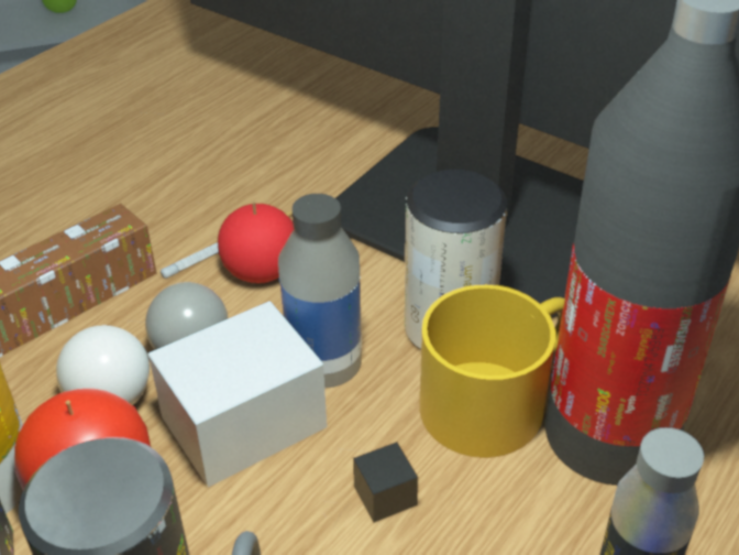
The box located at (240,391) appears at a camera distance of 0.615 m.
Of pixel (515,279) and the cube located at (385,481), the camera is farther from pixel (515,279).
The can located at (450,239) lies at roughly 0.642 m from the camera.
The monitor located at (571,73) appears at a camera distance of 0.700 m.
